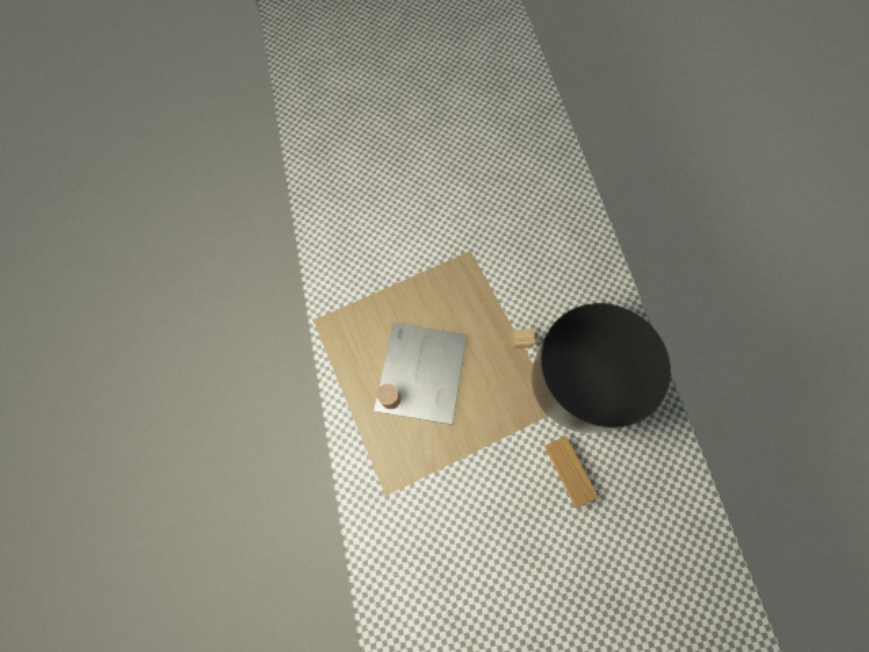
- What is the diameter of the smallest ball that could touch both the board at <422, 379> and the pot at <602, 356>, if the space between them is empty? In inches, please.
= 5
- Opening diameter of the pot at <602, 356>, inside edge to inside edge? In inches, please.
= 8
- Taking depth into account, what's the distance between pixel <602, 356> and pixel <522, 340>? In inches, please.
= 6
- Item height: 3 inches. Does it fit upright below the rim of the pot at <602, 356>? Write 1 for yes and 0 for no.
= 1
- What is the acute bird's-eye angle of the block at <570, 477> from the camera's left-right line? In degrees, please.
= 66
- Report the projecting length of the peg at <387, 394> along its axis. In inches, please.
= 2
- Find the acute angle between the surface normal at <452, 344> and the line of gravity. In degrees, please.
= 0
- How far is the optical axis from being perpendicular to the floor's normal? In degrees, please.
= 71
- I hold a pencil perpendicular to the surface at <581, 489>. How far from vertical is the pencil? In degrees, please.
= 0
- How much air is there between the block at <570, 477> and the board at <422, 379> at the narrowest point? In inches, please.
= 6
